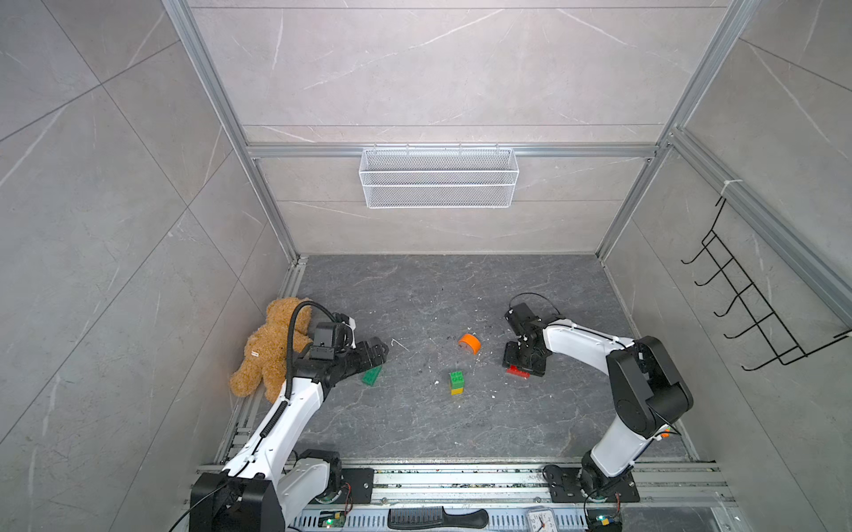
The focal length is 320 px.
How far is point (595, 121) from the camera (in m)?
0.891
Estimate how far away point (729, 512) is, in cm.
72.5
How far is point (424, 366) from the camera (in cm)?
94.7
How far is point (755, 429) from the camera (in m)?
0.685
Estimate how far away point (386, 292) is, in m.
1.126
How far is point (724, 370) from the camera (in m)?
0.761
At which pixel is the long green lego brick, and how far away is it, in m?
(370, 377), 0.907 m
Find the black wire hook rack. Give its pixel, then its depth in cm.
(784, 350), 59.4 cm
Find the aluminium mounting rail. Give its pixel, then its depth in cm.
(680, 484), 76.6 cm
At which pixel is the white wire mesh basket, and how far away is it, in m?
(387, 183), 0.956 m
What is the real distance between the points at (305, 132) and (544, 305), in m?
0.905
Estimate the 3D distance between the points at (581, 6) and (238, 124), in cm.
88.7
